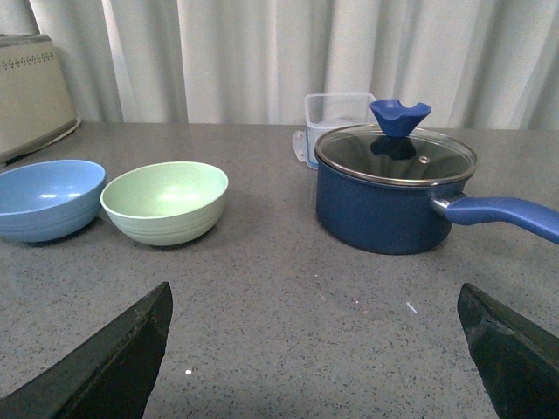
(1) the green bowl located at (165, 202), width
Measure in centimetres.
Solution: 12.3 cm
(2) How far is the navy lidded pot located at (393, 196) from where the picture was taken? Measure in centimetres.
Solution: 31.8 cm
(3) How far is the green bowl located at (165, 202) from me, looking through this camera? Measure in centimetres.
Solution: 42.3 cm
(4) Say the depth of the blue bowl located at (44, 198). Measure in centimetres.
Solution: 42.6 cm
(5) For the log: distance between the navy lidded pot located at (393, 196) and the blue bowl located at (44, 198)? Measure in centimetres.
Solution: 41.0 cm
